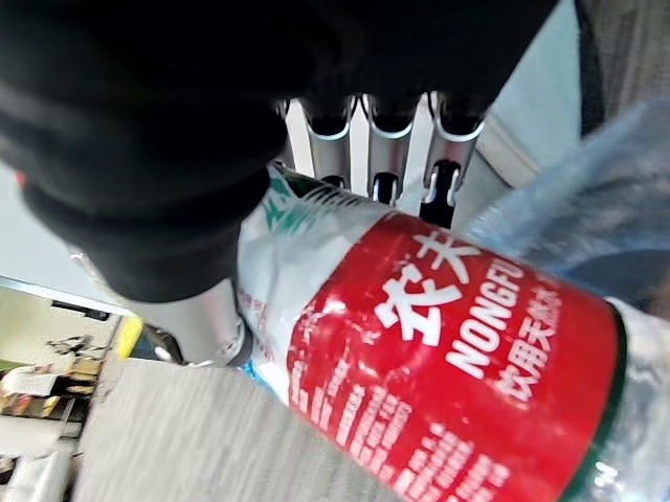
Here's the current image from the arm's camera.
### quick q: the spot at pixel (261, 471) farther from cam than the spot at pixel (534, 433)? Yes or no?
Yes

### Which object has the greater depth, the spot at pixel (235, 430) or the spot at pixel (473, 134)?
The spot at pixel (235, 430)

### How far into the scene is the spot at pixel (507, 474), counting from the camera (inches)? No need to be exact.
3 inches

